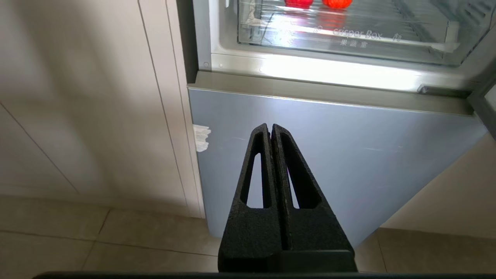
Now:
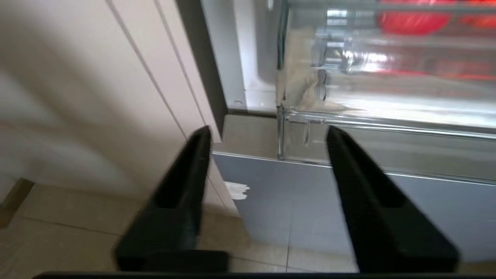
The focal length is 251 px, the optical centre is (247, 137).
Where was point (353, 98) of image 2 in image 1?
[274, 59]
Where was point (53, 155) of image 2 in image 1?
[31, 137]
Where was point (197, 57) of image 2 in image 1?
[181, 33]
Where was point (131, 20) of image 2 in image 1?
[146, 3]
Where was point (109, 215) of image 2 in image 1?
[65, 220]
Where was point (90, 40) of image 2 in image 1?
[114, 15]
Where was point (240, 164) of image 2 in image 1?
[206, 102]
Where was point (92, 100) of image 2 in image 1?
[96, 68]
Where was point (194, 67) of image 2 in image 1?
[179, 39]
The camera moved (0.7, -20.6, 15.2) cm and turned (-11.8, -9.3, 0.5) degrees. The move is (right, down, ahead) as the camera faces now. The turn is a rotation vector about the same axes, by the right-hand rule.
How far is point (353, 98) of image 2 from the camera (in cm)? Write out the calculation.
In image 1: (274, 59)
Lens distortion: small
Without the rotation = (274, 59) rotated by (11.8, 9.3, -0.5) degrees = (320, -7)
Shift in y = -7 − 98 = -105 px
Pixels from centre = -7 − 137 = -144 px
Depth = (focal length × move down − pixels from centre × move ahead) ÷ shift = (251 × (-20.6) − (-144) × 15.2) ÷ (-105) = (-5170.6 − (-2188.8)) ÷ (-105) = -2981.8 ÷ (-105) = 28.4 cm
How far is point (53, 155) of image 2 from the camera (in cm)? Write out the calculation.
In image 1: (31, 137)
Lens distortion: small
Without the rotation = (31, 137) rotated by (11.8, 9.3, -0.5) degrees = (90, 89)
Shift in y = 89 − 155 = -66 px
Pixels from centre = 89 − 137 = -48 px
Depth = (focal length × move down − pixels from centre × move ahead) ÷ shift = (251 × (-20.6) − (-48) × 15.2) ÷ (-66) = (-5170.6 − (-729.6)) ÷ (-66) = -4441 ÷ (-66) = 67.3 cm
